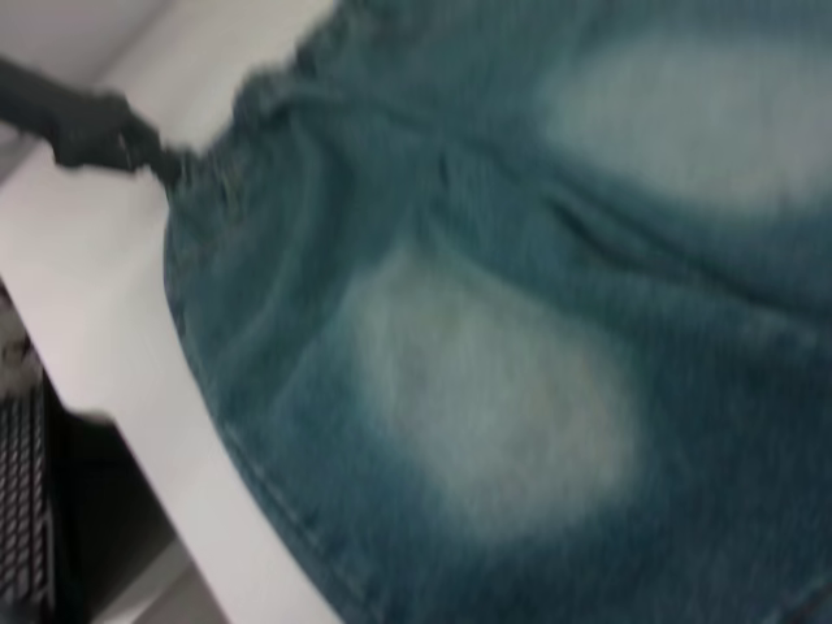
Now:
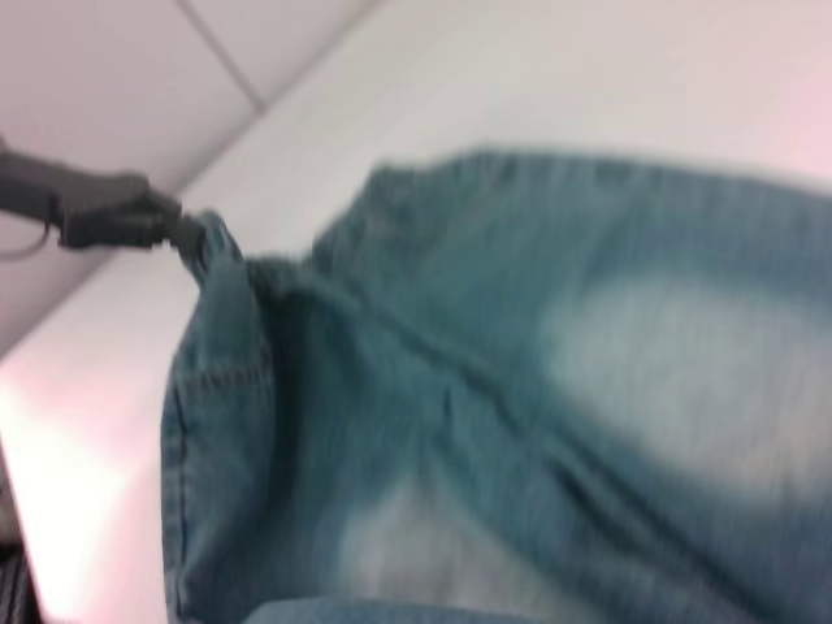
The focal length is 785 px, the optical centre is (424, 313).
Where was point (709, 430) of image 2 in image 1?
[702, 160]
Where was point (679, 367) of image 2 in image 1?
[673, 110]
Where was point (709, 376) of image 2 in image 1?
[702, 114]
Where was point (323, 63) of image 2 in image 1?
out of view
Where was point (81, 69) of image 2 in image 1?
out of view
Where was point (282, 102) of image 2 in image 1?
out of view
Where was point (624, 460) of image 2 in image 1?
[620, 196]
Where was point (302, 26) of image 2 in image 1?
out of view
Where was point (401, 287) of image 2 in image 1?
[389, 77]
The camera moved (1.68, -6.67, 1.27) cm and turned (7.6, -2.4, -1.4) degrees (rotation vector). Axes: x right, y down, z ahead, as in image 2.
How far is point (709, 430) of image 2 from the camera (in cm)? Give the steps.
Same point in image 1: (702, 160)
Lens distortion: small
Without the rotation = (702, 160) rotated by (-7.6, 2.4, 1.4) degrees = (737, 272)
Parallax in y = 272 - 430 = -158 px
Pixels from centre = 272 - 313 = -41 px
Depth = (focal length · move down - pixels from centre · move ahead) / parallax = (785 · (-6.67) - (-41) · 1.27) / (-158) = (-5235.95 - (-52.07)) / (-158) = -5183.88 / (-158) = 32.8 cm
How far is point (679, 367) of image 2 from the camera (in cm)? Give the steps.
Same point in image 1: (673, 110)
Lens distortion: small
Without the rotation = (673, 110) rotated by (-7.6, 2.4, 1.4) degrees = (707, 222)
Parallax in y = 222 - 367 = -145 px
Pixels from centre = 222 - 313 = -91 px
Depth = (focal length · move down - pixels from centre · move ahead) / parallax = (785 · (-6.67) - (-91) · 1.27) / (-145) = (-5235.95 - (-115.57)) / (-145) = -5120.38 / (-145) = 35.3 cm
